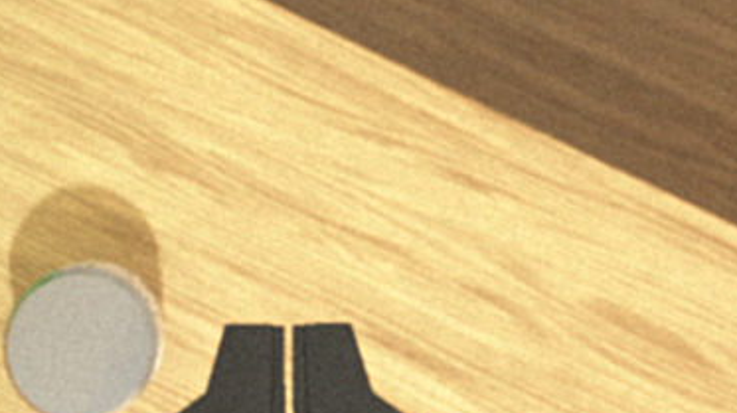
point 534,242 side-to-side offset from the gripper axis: Right 151 mm
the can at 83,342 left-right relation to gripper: Left
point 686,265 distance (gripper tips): 418 mm
